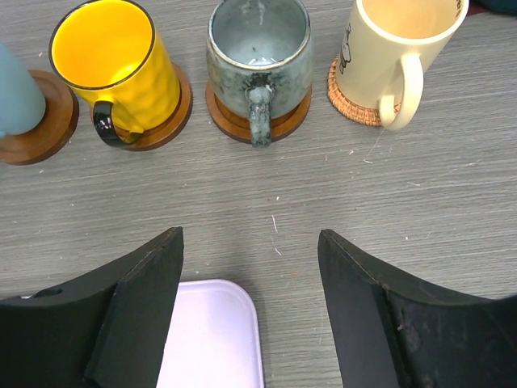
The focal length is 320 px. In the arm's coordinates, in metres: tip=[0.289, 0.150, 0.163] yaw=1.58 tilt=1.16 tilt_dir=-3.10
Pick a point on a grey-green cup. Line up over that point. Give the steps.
Grey-green cup: at (259, 56)
Going straight down, the gripper lands at: (266, 262)
Gap right in the image ~ -0.002 m
Gap up in the image ~ 0.204 m
Image right, in the arm's axes = (cos(yaw), sin(yaw)) = (cos(1.58), sin(1.58)) = (-0.009, 1.000)
Image up, in the arm's axes = (-sin(yaw), cos(yaw)) = (-1.000, -0.009)
Move = gap right * image right + gap up * image up = -0.002 * (-0.009, 1.000) + 0.204 * (-1.000, -0.009) = (-0.204, -0.004) m
Goal = tip + move = (0.289, 0.150) + (-0.204, -0.004) = (0.085, 0.146) m
Distance to move = sqrt((-0.204)**2 + (-0.004)**2) = 0.204 m
Lined up before moving (within 0.02 m)? 0.204 >= 0.02, so no
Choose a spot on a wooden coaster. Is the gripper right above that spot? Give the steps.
Wooden coaster: at (44, 128)
Going straight down, the gripper lands at: (266, 262)
Gap right in the image ~ -0.233 m
Gap up in the image ~ 0.139 m
Image right, in the arm's axes = (cos(yaw), sin(yaw)) = (cos(1.58), sin(1.58)) = (-0.009, 1.000)
Image up, in the arm's axes = (-sin(yaw), cos(yaw)) = (-1.000, -0.009)
Move = gap right * image right + gap up * image up = -0.233 * (-0.009, 1.000) + 0.139 * (-1.000, -0.009) = (-0.137, -0.234) m
Goal = tip + move = (0.289, 0.150) + (-0.137, -0.234) = (0.152, -0.084) m
Distance to move = sqrt((-0.137)**2 + (-0.234)**2) = 0.271 m
Lined up (within 0.02 m)? 0.271 >= 0.02, so no
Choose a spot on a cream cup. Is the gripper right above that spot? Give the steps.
Cream cup: at (399, 48)
Going straight down, the gripper lands at: (266, 262)
Gap right in the image ~ 0.105 m
Gap up in the image ~ 0.145 m
Image right, in the arm's axes = (cos(yaw), sin(yaw)) = (cos(1.58), sin(1.58)) = (-0.009, 1.000)
Image up, in the arm's axes = (-sin(yaw), cos(yaw)) = (-1.000, -0.009)
Move = gap right * image right + gap up * image up = 0.105 * (-0.009, 1.000) + 0.145 * (-1.000, -0.009) = (-0.146, 0.104) m
Goal = tip + move = (0.289, 0.150) + (-0.146, 0.104) = (0.143, 0.254) m
Distance to move = sqrt((-0.146)**2 + 0.104**2) = 0.179 m
Lined up (within 0.02 m)? 0.179 >= 0.02, so no
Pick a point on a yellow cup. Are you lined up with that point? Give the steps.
Yellow cup: at (114, 69)
Going straight down, the gripper lands at: (266, 262)
Gap right in the image ~ -0.151 m
Gap up in the image ~ 0.192 m
Image right, in the arm's axes = (cos(yaw), sin(yaw)) = (cos(1.58), sin(1.58)) = (-0.009, 1.000)
Image up, in the arm's axes = (-sin(yaw), cos(yaw)) = (-1.000, -0.009)
Move = gap right * image right + gap up * image up = -0.151 * (-0.009, 1.000) + 0.192 * (-1.000, -0.009) = (-0.191, -0.153) m
Goal = tip + move = (0.289, 0.150) + (-0.191, -0.153) = (0.098, -0.003) m
Distance to move = sqrt((-0.191)**2 + (-0.153)**2) = 0.245 m
Lined up (within 0.02 m)? 0.245 >= 0.02, so no
